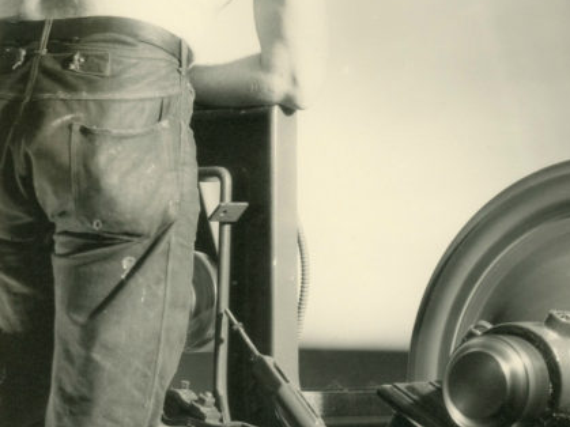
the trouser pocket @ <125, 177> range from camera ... 2.33 metres
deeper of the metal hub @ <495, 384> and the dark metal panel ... the dark metal panel
